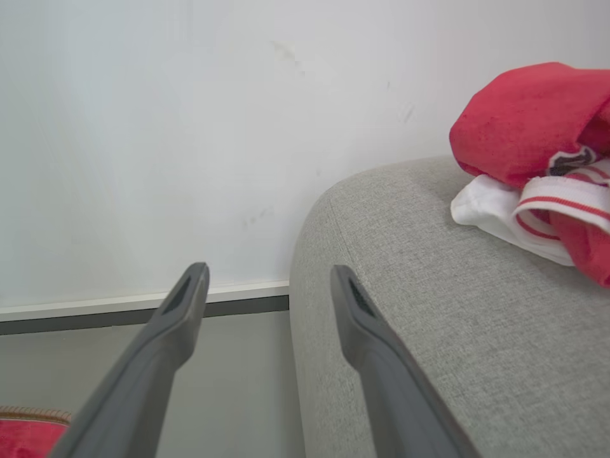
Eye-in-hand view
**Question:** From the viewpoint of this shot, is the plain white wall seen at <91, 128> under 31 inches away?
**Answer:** yes

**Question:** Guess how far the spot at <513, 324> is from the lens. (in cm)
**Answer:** about 14.9 centimetres

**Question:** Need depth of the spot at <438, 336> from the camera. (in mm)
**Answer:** about 156 millimetres

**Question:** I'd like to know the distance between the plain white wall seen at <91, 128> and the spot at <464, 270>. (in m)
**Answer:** about 0.450 metres

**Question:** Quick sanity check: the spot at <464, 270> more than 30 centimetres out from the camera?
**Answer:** no

